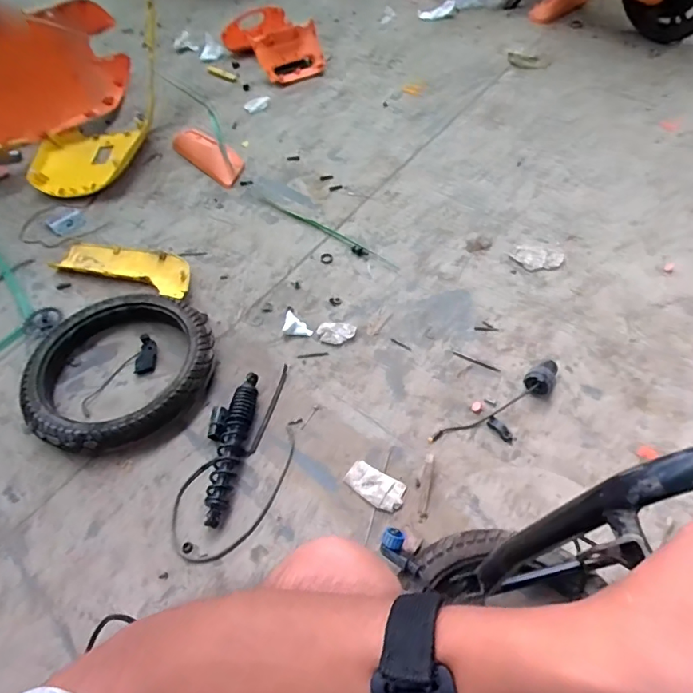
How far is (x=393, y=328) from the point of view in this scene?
104.1 cm

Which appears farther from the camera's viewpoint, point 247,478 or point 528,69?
point 528,69

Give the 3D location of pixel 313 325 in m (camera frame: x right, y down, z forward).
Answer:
(-0.070, -0.044, 1.049)

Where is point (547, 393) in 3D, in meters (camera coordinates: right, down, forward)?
(0.362, 0.084, 0.898)

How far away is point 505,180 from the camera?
1.31 metres

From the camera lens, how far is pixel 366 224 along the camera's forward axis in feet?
4.09

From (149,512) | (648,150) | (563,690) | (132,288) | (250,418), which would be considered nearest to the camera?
(563,690)

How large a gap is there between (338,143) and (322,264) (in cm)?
49.6

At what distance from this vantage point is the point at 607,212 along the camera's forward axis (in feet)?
3.99

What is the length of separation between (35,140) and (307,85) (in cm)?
84.4

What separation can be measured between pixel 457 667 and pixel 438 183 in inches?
50.10

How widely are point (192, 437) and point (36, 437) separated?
26.2cm

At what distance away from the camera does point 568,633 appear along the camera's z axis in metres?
0.20

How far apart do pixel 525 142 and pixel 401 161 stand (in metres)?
0.35

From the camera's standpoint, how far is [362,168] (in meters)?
1.39

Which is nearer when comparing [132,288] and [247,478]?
[247,478]

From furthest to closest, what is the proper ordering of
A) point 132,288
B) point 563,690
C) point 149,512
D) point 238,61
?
point 238,61
point 132,288
point 149,512
point 563,690

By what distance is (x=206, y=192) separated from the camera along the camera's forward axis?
4.374 feet

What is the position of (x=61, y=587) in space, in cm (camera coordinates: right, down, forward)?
(-42.3, 35.7, 73.9)

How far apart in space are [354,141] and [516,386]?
0.90 meters

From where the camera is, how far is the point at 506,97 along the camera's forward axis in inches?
60.16

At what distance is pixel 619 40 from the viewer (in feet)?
5.60

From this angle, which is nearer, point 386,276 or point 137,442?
point 137,442
